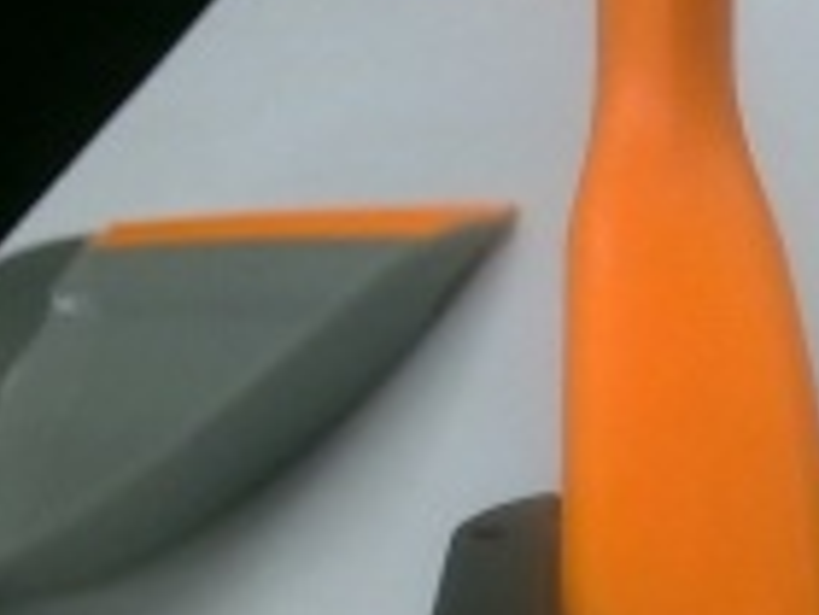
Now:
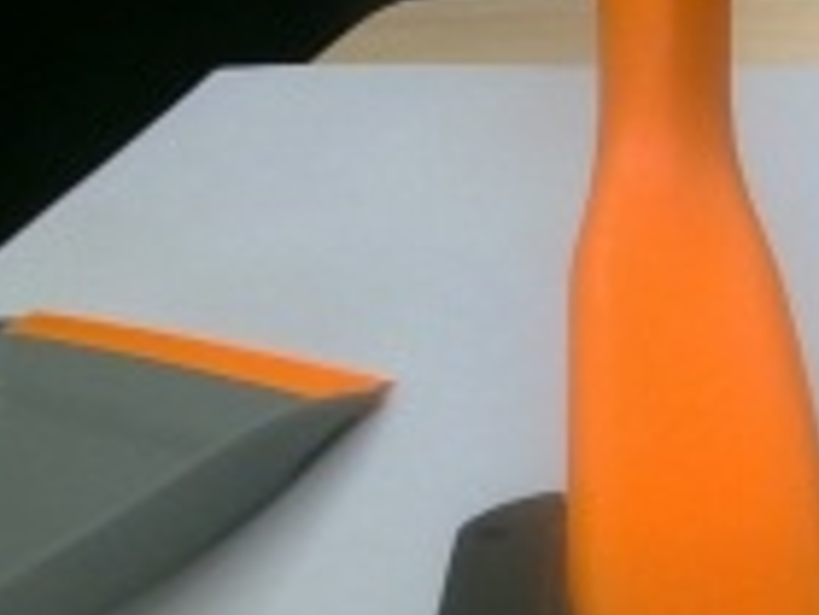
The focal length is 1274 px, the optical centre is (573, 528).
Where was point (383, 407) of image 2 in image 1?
[513, 234]
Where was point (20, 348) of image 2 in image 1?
[106, 260]
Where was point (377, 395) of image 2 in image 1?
[503, 223]
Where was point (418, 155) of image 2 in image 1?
out of view
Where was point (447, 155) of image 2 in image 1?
out of view
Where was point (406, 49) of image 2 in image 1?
out of view
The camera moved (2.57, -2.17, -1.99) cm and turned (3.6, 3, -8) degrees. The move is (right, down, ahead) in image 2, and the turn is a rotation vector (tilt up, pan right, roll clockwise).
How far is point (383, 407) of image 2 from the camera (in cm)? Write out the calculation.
Match in image 1: (513, 234)
Lens distortion: small
Corrected for the turn = (513, 234) rotated by (-3.6, -3, 8) degrees = (483, 306)
Shift in y = 306 - 407 = -101 px
Pixels from centre = 306 - 528 = -222 px
Depth = (focal length × move down - pixels from centre × move ahead) / shift = (1274 × (-2.17) - (-222) × (-1.99)) / (-101) = (-2764.58 - 441.78) / (-101) = -3206.36 / (-101) = 31.7 cm
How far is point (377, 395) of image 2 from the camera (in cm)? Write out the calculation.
Match in image 1: (503, 223)
Lens distortion: small
Corrected for the turn = (503, 223) rotated by (-3.6, -3, 8) degrees = (475, 294)
Shift in y = 294 - 395 = -101 px
Pixels from centre = 294 - 528 = -234 px
Depth = (focal length × move down - pixels from centre × move ahead) / shift = (1274 × (-2.17) - (-234) × (-1.99)) / (-101) = (-2764.58 - 465.66) / (-101) = -3230.24 / (-101) = 32.0 cm
